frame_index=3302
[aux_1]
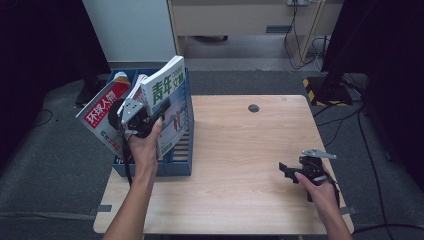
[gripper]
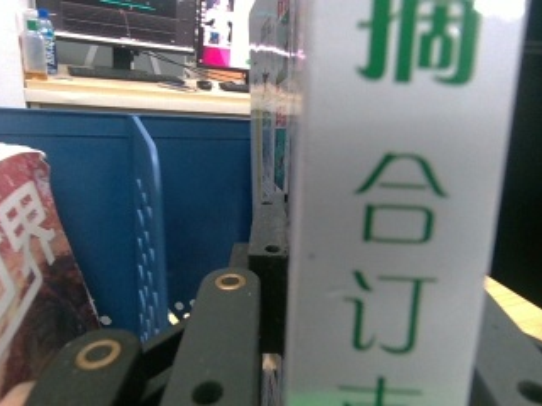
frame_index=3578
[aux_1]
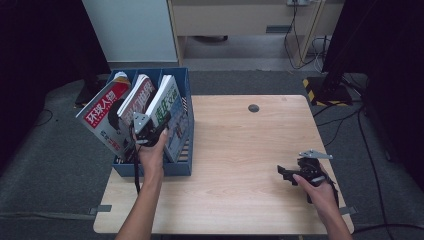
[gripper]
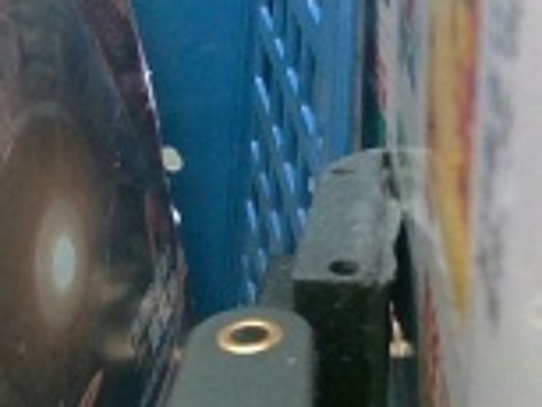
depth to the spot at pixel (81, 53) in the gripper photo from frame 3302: 1.67 m
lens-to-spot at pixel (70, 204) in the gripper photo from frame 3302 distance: 0.21 m
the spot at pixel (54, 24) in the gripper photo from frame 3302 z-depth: 1.44 m
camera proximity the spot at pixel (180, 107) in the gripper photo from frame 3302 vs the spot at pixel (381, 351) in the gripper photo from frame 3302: the spot at pixel (381, 351) in the gripper photo from frame 3302
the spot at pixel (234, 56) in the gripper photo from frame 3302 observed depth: 1.69 m
